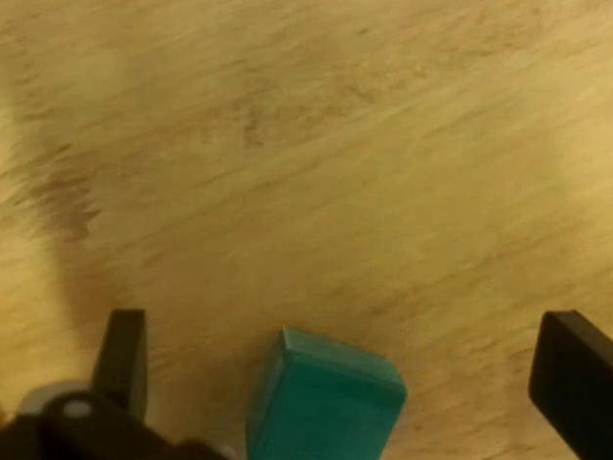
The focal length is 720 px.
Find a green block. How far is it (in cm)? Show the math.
Position in the image: (330, 415)
Endpoints: (257, 394), (388, 438)
Span in the image = sqrt((388 - 257)^2 + (438 - 394)^2) = 138 px
Actual span ≈ 3.6 cm
Distance = focal length * actual span / span in the image = 720 * 3.6 / 138 = 18.8 cm
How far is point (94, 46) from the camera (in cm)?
18.6
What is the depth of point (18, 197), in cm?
19.7
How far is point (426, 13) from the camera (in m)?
0.182
